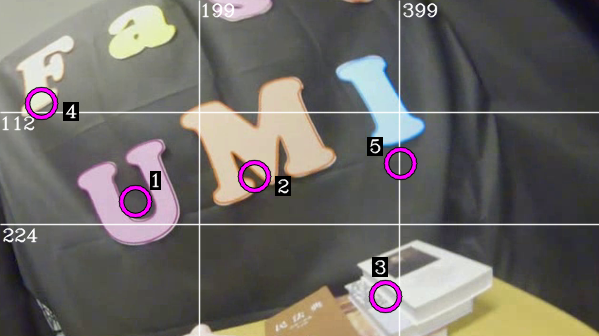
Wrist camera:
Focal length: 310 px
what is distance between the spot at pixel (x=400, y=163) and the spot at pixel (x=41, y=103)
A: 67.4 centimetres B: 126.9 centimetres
B
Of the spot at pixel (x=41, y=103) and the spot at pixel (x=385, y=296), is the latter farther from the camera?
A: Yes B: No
B
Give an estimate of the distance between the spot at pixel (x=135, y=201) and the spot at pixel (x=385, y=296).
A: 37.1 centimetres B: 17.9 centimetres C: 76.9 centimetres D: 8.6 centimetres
C
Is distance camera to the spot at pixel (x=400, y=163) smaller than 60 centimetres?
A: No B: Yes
A
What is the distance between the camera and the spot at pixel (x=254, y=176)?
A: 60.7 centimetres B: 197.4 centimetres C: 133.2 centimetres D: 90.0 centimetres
D
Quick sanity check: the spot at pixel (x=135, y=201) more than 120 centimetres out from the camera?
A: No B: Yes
A
